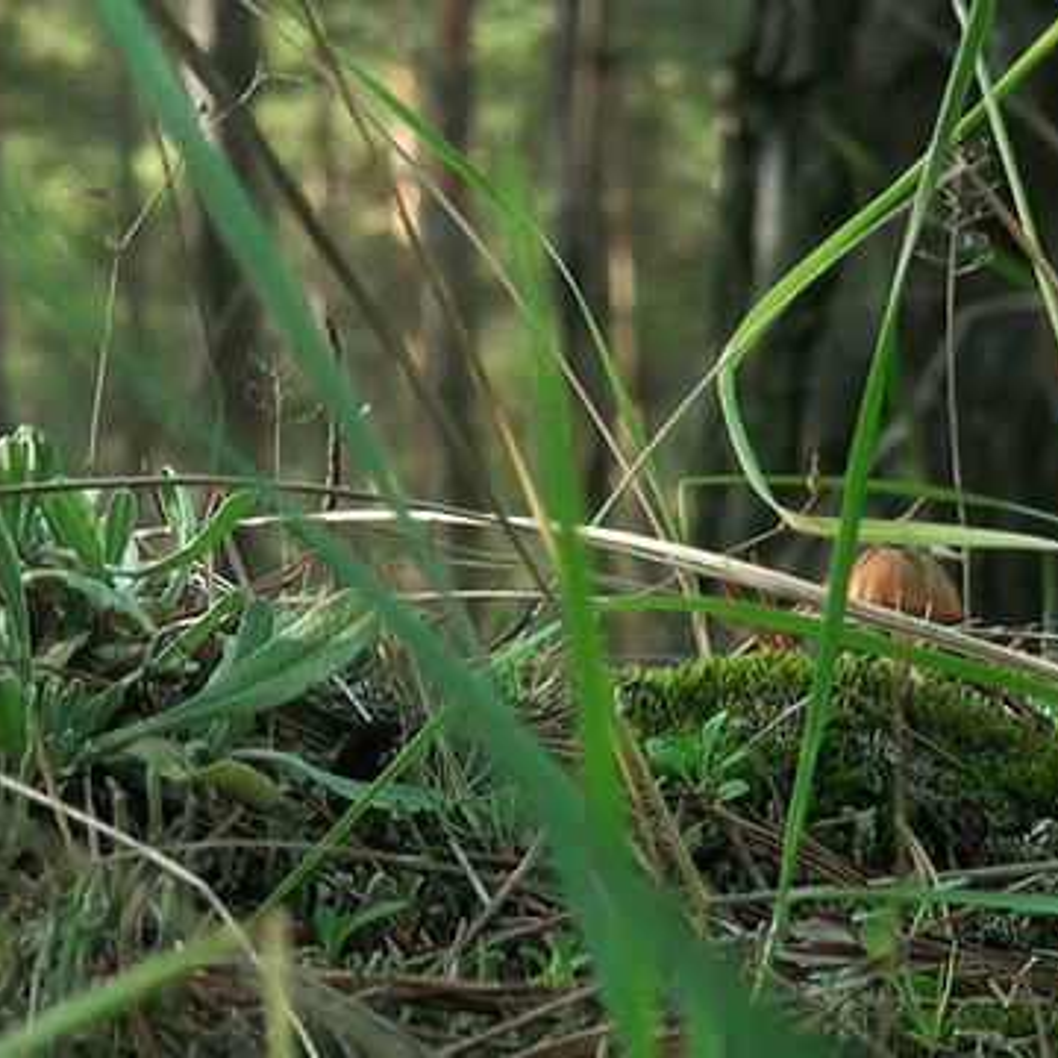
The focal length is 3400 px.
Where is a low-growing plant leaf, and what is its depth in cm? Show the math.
Location: (268, 671)
Endpoints: (101, 756), (371, 615)
Apparent size = √((371 - 101)² + (756 - 615)²) = 305 px
Actual size ≈ 5.9 cm
Depth = focal length × actual size / apparent size = 3400 × 5.9 / 305 = 65.8 cm
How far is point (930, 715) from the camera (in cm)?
74.1
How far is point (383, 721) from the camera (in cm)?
68.4
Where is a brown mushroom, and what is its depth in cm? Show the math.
Location: (906, 583)
Endpoints: (856, 565), (965, 615)
Apparent size = √((965 - 856)² + (615 - 565)²) = 120 px
Actual size ≈ 3.1 cm
Depth = focal length × actual size / apparent size = 3400 × 3.1 / 120 = 87.8 cm
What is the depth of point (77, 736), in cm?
64.1
